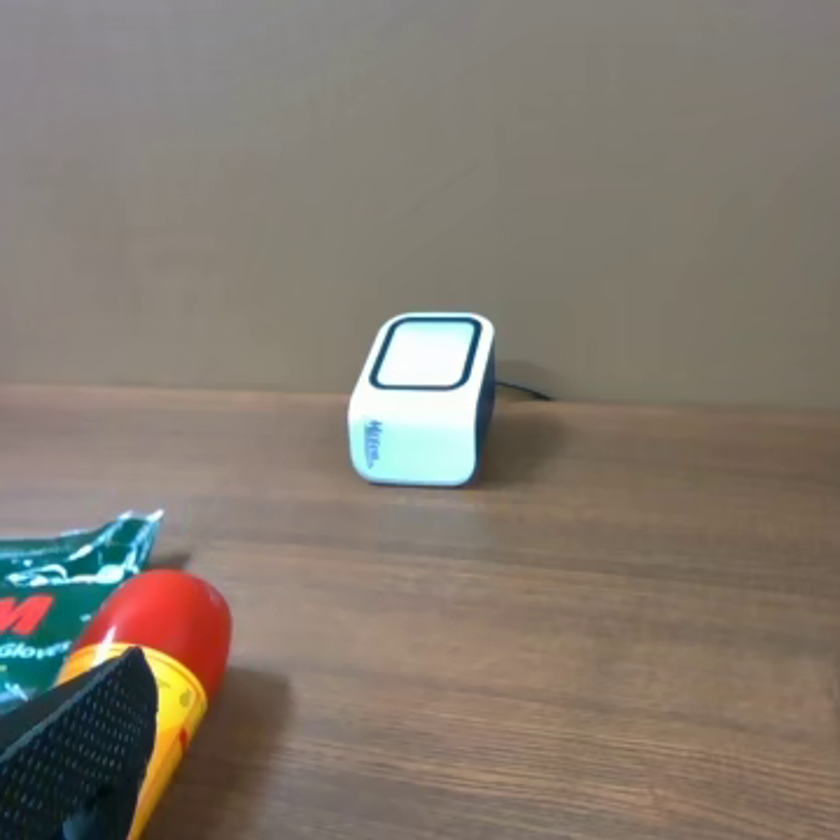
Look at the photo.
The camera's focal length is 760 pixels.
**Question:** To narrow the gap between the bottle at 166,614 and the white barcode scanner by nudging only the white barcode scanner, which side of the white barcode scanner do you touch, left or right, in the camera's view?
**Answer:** right

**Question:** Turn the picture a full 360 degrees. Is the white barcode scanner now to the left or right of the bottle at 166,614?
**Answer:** right

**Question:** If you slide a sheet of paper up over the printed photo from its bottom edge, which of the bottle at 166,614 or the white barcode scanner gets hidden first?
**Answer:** the bottle

